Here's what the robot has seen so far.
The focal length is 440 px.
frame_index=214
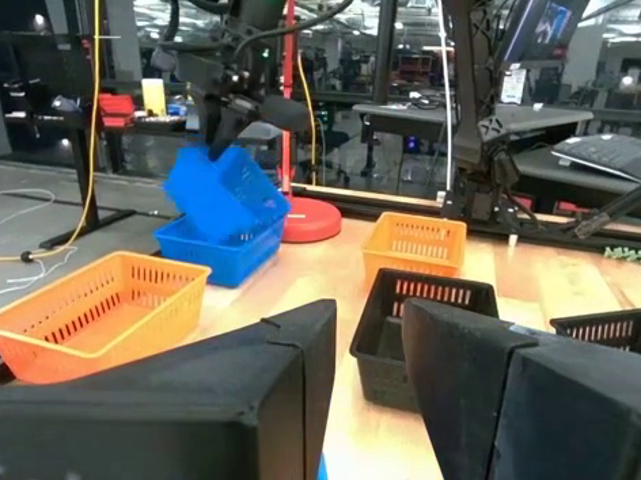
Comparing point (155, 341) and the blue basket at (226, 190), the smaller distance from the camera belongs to point (155, 341).
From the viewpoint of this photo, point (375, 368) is 13 inches away.
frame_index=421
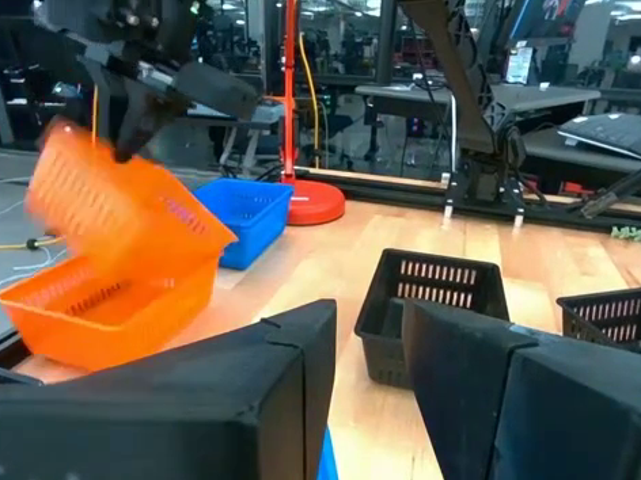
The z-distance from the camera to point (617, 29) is 98 inches.
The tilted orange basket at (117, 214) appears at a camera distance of 13 inches.
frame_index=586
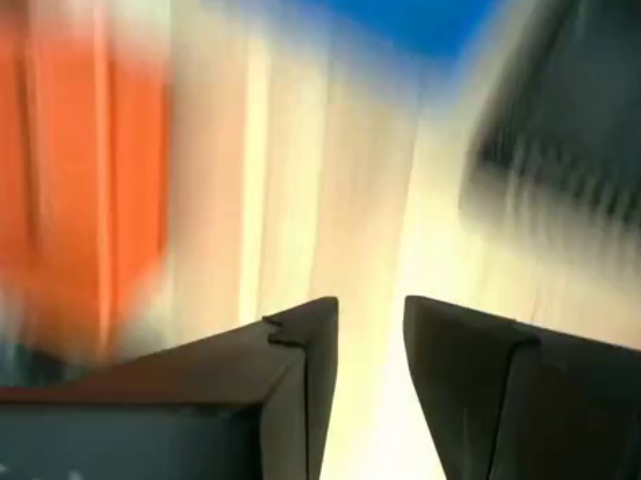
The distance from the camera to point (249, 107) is 8 inches.
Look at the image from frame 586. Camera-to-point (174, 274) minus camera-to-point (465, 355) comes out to 7 inches.
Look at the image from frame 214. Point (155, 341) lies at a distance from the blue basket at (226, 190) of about 9 inches.
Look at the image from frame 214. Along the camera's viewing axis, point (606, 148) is 35 inches out.
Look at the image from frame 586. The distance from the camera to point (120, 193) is 9 inches.
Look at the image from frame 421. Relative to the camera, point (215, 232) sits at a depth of 17 inches.
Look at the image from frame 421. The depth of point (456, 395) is 3 inches.
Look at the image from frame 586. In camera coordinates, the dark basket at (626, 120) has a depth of 6 inches.
